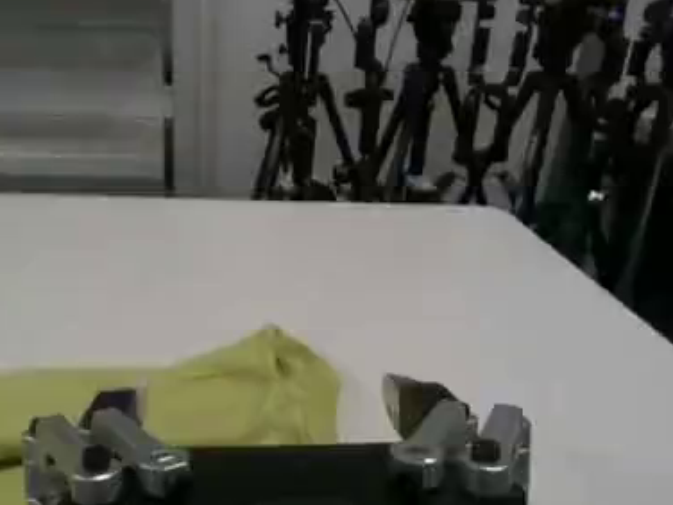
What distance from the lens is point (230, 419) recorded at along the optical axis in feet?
1.08

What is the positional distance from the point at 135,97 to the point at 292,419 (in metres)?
1.25

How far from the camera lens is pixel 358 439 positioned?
0.33 meters

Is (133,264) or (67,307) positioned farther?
(133,264)

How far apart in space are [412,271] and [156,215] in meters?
0.28

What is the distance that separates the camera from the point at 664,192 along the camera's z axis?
1336mm

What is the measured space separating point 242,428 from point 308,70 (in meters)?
0.86

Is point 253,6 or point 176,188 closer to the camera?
point 176,188

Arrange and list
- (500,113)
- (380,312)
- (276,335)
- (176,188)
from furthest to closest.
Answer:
(500,113) → (176,188) → (380,312) → (276,335)

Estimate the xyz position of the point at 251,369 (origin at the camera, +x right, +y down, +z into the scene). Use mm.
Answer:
(-54, 74, 368)

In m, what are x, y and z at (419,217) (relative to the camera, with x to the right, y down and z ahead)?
(0.093, -0.040, 0.704)

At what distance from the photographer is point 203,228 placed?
2.020 ft

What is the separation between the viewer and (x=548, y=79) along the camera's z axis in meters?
1.30

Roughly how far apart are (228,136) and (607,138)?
2.960ft

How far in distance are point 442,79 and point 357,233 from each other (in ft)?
2.47

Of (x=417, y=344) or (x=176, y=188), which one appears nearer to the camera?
(x=417, y=344)

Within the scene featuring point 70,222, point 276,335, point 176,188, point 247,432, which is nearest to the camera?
point 247,432

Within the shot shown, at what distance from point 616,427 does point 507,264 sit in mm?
243

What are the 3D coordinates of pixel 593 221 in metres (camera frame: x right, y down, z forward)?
(0.518, -0.063, 1.288)

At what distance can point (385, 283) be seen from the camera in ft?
1.74

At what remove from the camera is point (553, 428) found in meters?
0.36

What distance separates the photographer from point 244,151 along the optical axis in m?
1.62

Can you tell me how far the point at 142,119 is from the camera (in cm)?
137.8
